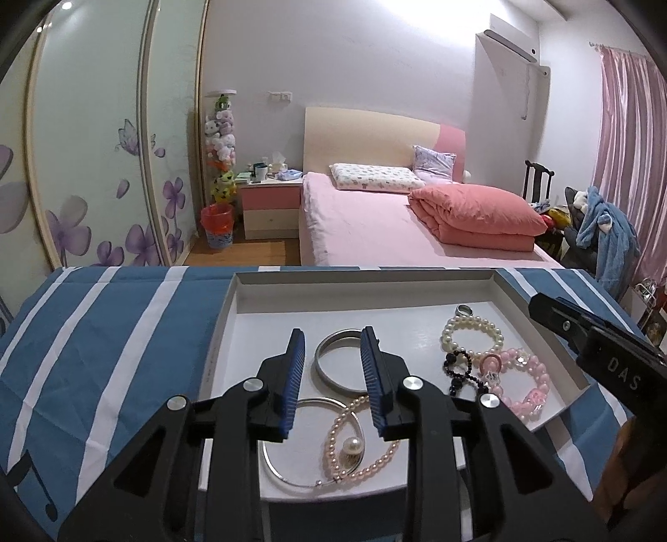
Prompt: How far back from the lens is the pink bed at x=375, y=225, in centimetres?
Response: approximately 121.3 cm

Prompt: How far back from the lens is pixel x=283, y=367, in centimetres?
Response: approximately 8.9 cm

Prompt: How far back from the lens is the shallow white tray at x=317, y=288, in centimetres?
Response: approximately 26.4 cm

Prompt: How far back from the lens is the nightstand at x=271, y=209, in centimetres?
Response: approximately 179.8 cm

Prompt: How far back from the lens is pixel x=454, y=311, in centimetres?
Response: approximately 26.6 cm

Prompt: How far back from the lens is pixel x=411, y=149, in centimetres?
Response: approximately 193.4 cm

